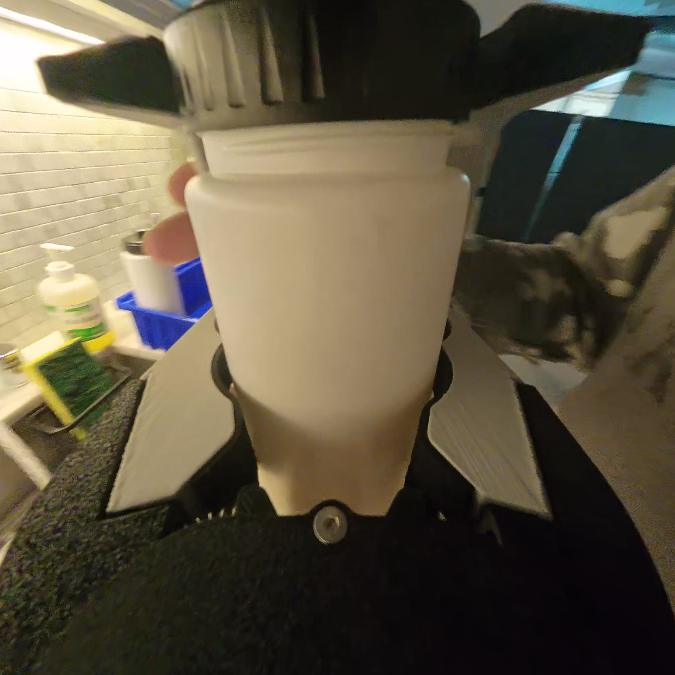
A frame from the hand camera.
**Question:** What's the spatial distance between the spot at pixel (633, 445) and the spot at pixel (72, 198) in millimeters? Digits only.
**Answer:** 873

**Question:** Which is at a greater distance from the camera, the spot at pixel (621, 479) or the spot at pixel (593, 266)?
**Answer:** spot at pixel (593, 266)

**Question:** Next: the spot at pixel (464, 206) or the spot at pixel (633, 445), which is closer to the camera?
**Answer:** spot at pixel (464, 206)

